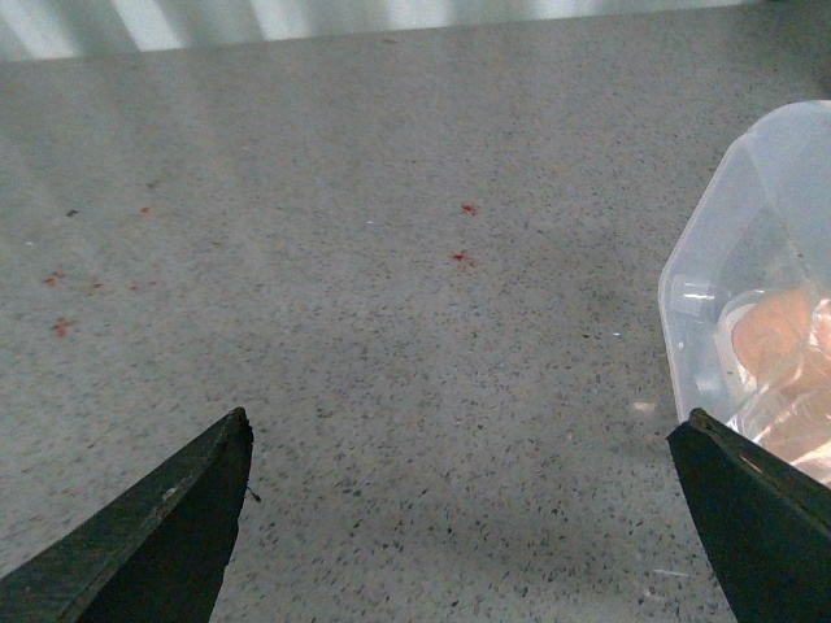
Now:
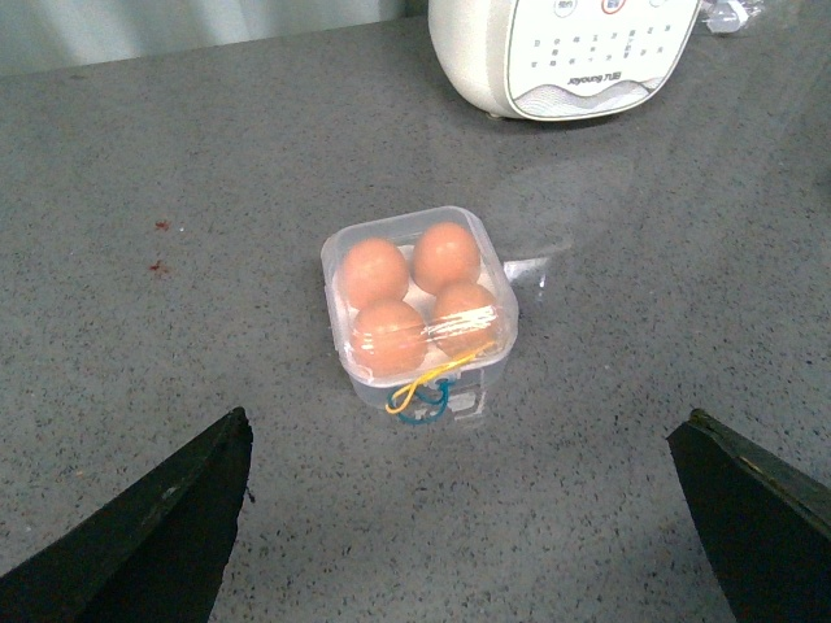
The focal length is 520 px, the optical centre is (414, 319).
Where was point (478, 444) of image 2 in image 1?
out of view
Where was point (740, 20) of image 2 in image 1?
out of view
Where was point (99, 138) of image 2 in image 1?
[406, 105]
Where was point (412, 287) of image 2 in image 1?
out of view
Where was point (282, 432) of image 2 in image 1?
[624, 525]
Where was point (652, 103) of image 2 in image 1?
out of view
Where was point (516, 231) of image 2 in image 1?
out of view
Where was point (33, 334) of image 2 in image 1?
[325, 305]
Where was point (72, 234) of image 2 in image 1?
[372, 202]
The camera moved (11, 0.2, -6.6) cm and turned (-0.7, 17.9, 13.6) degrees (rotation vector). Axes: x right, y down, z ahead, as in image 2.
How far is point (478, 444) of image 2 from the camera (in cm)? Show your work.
In image 1: out of view, so can't triangulate
Estimated depth ≈ 29.0 cm
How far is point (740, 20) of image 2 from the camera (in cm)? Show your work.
In image 1: out of view, so can't triangulate
Estimated depth ≈ 57.2 cm
